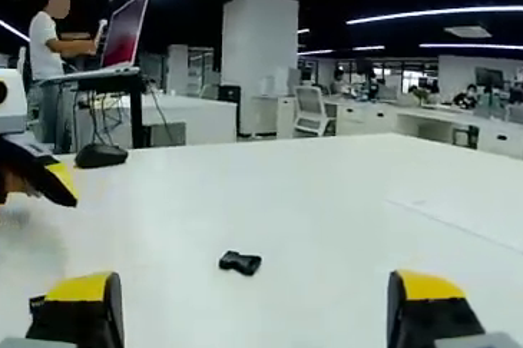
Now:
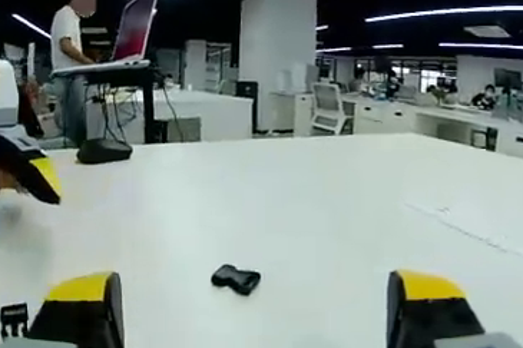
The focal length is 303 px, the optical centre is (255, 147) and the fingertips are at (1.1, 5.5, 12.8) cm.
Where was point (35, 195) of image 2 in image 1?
[50, 198]
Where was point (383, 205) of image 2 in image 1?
[366, 201]
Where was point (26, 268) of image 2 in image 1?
[39, 268]
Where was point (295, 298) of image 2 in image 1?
[289, 296]
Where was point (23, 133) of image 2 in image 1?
[33, 140]
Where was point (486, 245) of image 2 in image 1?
[475, 238]
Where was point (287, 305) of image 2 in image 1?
[282, 303]
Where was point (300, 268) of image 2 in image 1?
[291, 266]
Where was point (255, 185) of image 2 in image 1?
[246, 185]
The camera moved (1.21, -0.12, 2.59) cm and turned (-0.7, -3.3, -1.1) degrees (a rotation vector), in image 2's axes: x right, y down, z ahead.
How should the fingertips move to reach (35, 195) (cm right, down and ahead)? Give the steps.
In image 1: (50, 198)
Lens distortion: too large to triangulate
Depth: about 19.9 cm
Right of the camera: about -18.2 cm
Down from the camera: about 3.9 cm
From the fingertips = (right, down, depth) - fingertips = (-18.2, 3.9, 19.9) - (1.1, 5.5, 12.8) = (-19.3, -1.6, 7.1) cm
Is that point where the fingertips would close? no
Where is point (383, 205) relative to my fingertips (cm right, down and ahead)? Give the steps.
In image 1: (366, 201)
Lens distortion: too large to triangulate
Depth: about 32.4 cm
Right of the camera: about 14.8 cm
Down from the camera: about 6.7 cm
From the fingertips = (right, down, depth) - fingertips = (14.8, 6.7, 32.4) - (1.1, 5.5, 12.8) = (13.7, 1.2, 19.6) cm
Is that point where the fingertips would close? no
